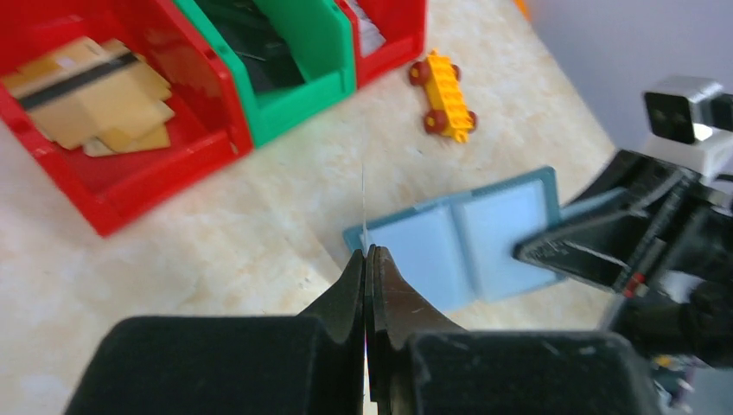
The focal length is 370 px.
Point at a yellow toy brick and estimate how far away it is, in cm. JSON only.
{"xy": [451, 121], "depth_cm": 41.5}
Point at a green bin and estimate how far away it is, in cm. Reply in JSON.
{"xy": [311, 23], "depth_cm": 33.6}
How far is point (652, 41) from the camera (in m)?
0.57
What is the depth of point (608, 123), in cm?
64.1
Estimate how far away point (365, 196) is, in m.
0.36
